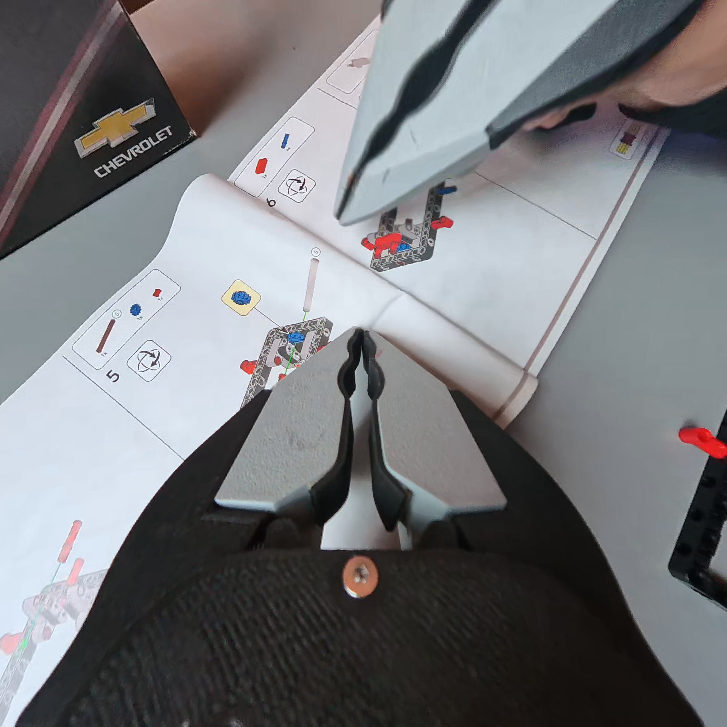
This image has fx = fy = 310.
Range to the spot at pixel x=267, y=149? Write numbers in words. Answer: seventeen centimetres
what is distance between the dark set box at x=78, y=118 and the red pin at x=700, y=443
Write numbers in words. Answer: thirty-two centimetres
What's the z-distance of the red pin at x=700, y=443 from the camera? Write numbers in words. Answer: fourteen centimetres
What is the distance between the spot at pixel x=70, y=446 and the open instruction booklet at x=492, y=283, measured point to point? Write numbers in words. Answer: twenty-one centimetres
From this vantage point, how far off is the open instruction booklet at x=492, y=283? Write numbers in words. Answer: sixteen centimetres
